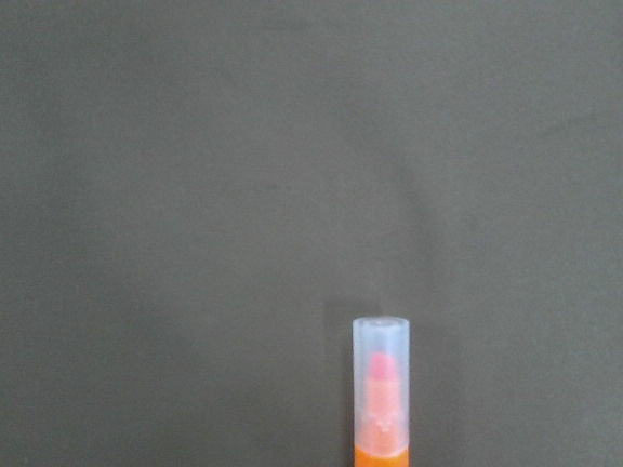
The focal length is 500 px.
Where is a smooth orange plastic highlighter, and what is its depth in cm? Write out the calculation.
Pixel: (381, 337)
Edges: (355, 417), (408, 417)
Size in pixels = 408 - 355 = 53 px
Actual size: about 1.4 cm
Depth = focal length * actual size / size in pixels = 500 * 1.4 / 53 = 13.2 cm
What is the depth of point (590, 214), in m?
0.148
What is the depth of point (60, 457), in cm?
15.1
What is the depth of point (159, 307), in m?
0.148
